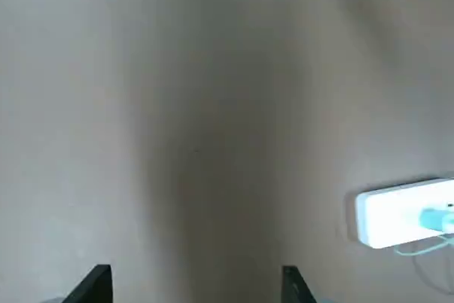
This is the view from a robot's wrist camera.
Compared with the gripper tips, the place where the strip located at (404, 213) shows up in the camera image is higher.
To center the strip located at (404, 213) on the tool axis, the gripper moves 30.7 cm right and 4.9 cm down.
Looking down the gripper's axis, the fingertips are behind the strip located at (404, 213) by 30.8 cm.
